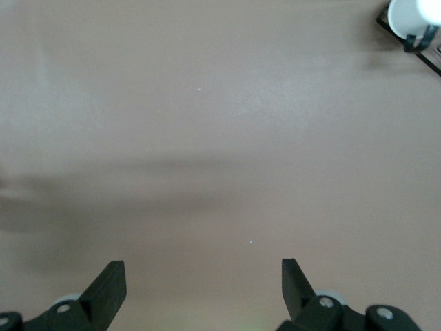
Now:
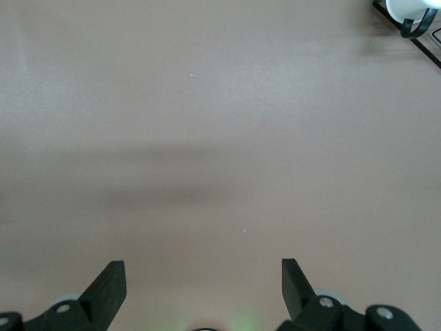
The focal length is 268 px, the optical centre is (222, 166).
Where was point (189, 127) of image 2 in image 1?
[197, 139]
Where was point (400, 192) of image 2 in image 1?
[409, 205]
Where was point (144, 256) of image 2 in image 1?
[152, 265]
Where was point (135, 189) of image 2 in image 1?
[144, 199]
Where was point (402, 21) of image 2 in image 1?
[404, 37]
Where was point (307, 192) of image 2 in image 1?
[314, 203]
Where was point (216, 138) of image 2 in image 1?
[223, 150]
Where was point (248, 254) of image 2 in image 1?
[254, 266]
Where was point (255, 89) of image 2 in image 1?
[262, 103]
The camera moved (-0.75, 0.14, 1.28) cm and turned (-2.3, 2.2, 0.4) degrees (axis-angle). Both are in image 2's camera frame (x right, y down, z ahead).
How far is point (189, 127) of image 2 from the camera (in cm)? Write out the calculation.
Match in image 1: (197, 139)
Lens distortion: small
With the camera's turn undone = (197, 139) rotated by (2.3, -2.2, -0.4) degrees = (186, 128)
Disparity in x = 186 - 189 = -3 px, too small to triangulate
Depth ~ 58.4 cm
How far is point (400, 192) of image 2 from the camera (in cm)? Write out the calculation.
Match in image 1: (409, 205)
Lens distortion: small
With the camera's turn undone = (409, 205) rotated by (2.3, -2.2, -0.4) degrees = (393, 192)
Disparity in x = 393 - 400 = -7 px, too small to triangulate
Depth ~ 60.6 cm
